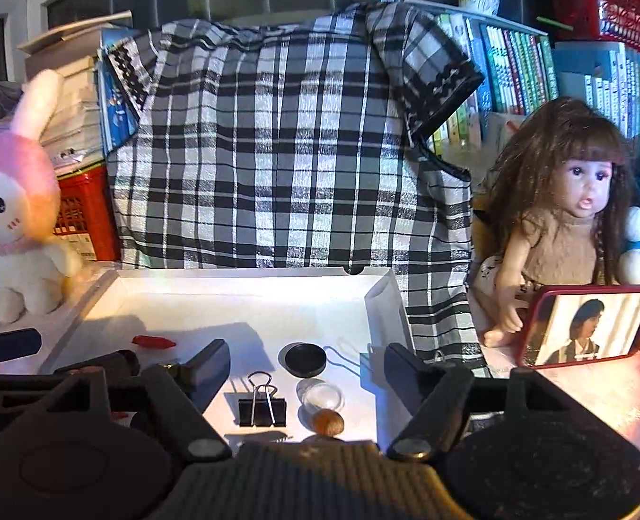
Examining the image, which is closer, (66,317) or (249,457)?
(249,457)

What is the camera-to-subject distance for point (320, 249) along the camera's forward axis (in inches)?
14.12

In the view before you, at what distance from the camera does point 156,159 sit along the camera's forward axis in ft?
1.155

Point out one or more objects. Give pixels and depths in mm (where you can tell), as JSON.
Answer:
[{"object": "long-haired doll", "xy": [565, 207], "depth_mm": 267}, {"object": "black binder clip", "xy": [263, 408], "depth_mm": 235}, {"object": "clear round lid", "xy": [321, 397]}, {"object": "small brown nut", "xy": [328, 420], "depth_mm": 218}, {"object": "white tray", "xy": [239, 287], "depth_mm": 352}, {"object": "black disc", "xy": [303, 359], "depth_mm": 282}]

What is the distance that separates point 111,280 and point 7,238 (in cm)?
14.9

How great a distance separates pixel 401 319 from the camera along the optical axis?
285 millimetres

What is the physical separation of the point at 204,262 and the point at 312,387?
183 millimetres

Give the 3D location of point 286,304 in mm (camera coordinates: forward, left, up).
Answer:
(344, 32, -44)

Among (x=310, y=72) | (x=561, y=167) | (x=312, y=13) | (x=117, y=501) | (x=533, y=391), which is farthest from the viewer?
(x=312, y=13)

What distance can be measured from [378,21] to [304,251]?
25.0cm

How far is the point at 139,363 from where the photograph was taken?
10.89 inches

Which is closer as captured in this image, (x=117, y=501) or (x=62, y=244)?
(x=117, y=501)

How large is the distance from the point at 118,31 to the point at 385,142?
38.7cm

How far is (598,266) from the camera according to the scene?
11.31 inches

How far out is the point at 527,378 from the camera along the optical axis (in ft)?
0.255

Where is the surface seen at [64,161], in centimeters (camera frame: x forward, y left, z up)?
(34.0, 31.4, 12.3)

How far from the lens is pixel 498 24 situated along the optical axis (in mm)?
325

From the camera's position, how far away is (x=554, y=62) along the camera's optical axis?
1.120ft
